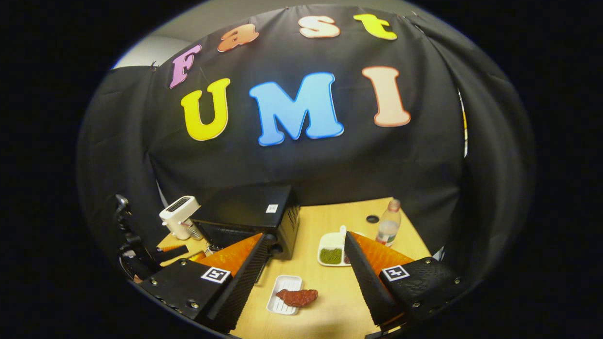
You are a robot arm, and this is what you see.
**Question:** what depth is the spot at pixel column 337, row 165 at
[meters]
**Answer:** Roughly 0.583 m

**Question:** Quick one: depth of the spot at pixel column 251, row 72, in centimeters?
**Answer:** Roughly 48.2 cm

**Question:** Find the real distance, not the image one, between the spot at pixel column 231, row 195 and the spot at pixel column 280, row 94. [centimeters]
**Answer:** Roughly 46.1 cm

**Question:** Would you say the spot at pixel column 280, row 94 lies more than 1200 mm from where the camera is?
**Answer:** No

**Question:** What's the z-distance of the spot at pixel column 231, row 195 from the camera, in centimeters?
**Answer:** Roughly 52.1 cm

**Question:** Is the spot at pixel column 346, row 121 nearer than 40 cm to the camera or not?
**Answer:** No

